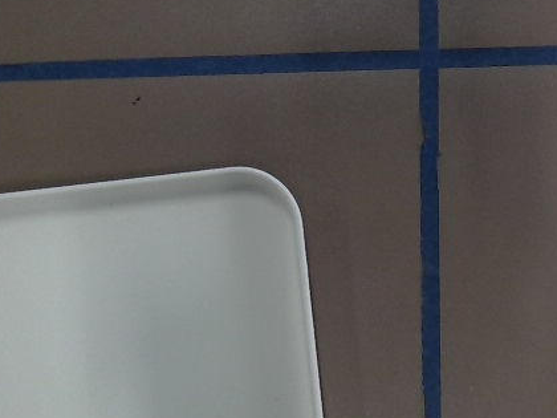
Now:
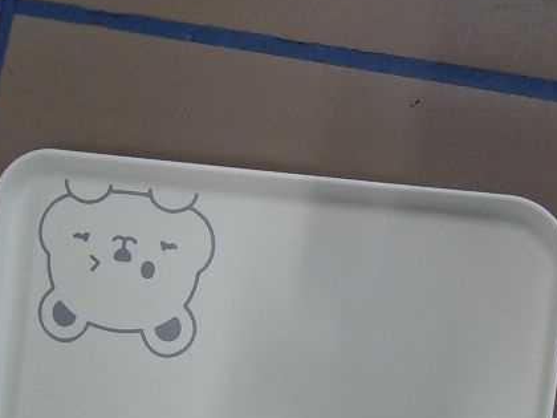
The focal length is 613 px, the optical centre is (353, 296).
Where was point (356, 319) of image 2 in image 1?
[130, 310]
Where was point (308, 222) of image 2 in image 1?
[64, 231]
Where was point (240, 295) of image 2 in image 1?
[17, 314]
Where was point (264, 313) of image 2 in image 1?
[44, 326]
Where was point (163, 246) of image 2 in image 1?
out of view
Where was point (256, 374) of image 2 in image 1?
[51, 385]
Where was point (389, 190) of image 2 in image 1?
[130, 185]
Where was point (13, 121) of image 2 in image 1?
out of view
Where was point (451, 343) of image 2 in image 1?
[221, 311]
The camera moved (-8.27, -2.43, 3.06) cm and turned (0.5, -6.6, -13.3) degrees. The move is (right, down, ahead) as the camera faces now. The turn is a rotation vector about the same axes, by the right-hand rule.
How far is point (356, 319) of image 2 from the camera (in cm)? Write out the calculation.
Match in image 1: (130, 310)
Lens distortion: small
With the camera's turn undone = (130, 310) rotated by (-0.5, 6.6, 13.3) degrees = (209, 273)
Parallax in x = 209 - 356 = -147 px
Pixels from centre = 209 - 353 = -144 px
Depth = (focal length * move right - pixels from centre * move ahead) / parallax = (613 * (-8.27) - (-144) * 3.06) / (-147) = (-5069.51 - (-440.64)) / (-147) = -4628.87 / (-147) = 31.5 cm
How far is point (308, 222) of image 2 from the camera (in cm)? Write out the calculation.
Match in image 1: (64, 231)
Lens distortion: small
With the camera's turn undone = (64, 231) rotated by (-0.5, 6.6, 13.3) degrees = (167, 185)
Parallax in x = 167 - 308 = -141 px
Pixels from centre = 167 - 353 = -186 px
Depth = (focal length * move right - pixels from centre * move ahead) / parallax = (613 * (-8.27) - (-186) * 3.06) / (-141) = (-5069.51 - (-569.16)) / (-141) = -4500.35 / (-141) = 31.9 cm
